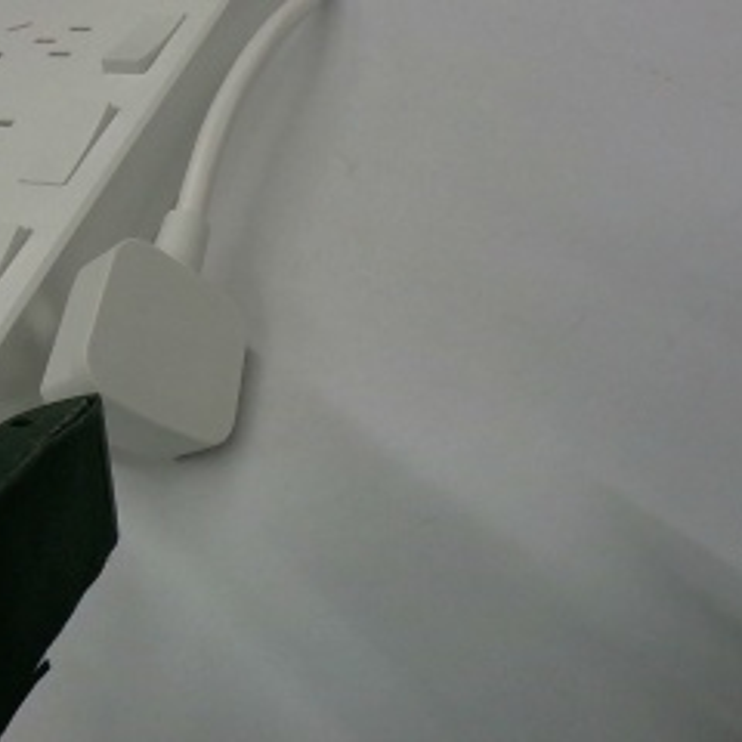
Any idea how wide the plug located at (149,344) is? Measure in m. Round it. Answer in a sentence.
I'd say 0.04 m.
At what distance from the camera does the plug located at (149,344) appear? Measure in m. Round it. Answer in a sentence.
The camera is 0.13 m from the plug located at (149,344).
